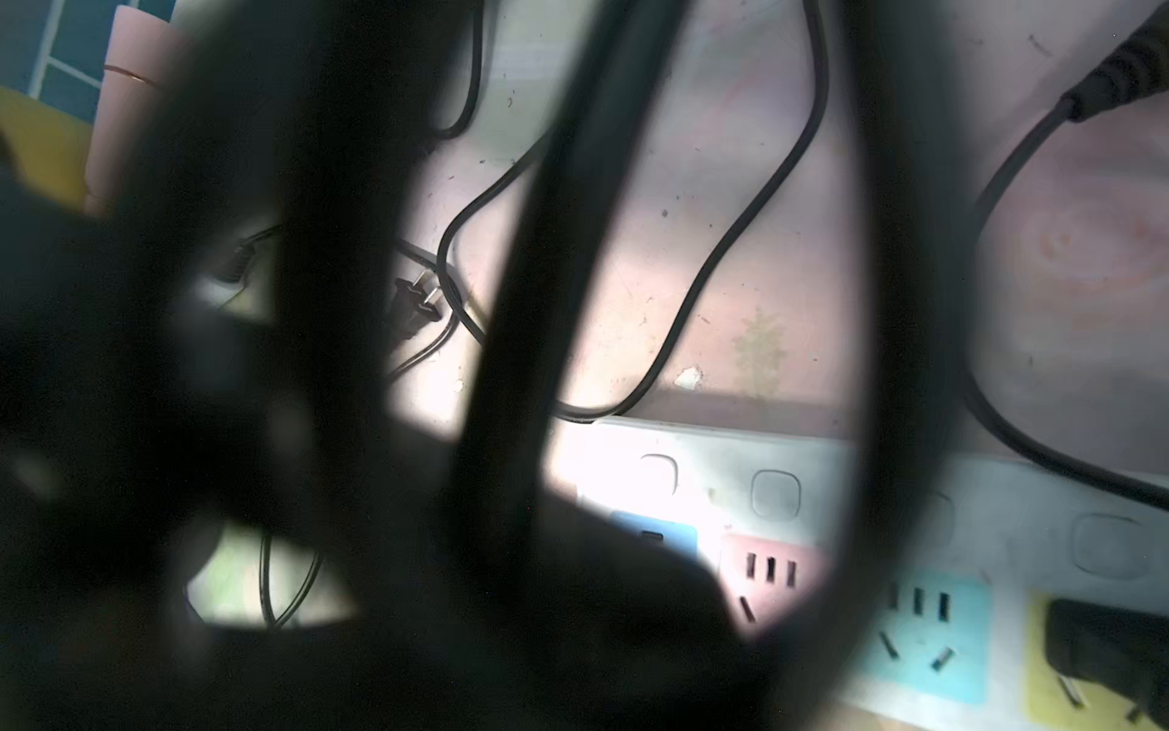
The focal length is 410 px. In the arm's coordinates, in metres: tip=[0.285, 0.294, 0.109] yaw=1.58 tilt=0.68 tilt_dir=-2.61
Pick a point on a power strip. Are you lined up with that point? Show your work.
Power strip: at (1020, 539)
Going straight down, the gripper lands at: (654, 540)
Error right in the picture ≈ 0.107 m
Error up in the picture ≈ 0.011 m
Picture right, in the arm's axes = (cos(yaw), sin(yaw)) = (cos(1.58), sin(1.58)) = (-0.009, 1.000)
Picture up, in the arm's axes = (-sin(yaw), cos(yaw)) = (-1.000, -0.009)
Move = error right * picture right + error up * picture up = 0.107 * (-0.009, 1.000) + 0.011 * (-1.000, -0.009) = (-0.012, 0.107) m
New position = tip + move = (0.285, 0.294) + (-0.012, 0.107) = (0.273, 0.401) m
Length of the move = sqrt((-0.012)^2 + 0.107^2) = 0.108 m
Lined up (within 0.02 m)? 0.108 >= 0.02, so no
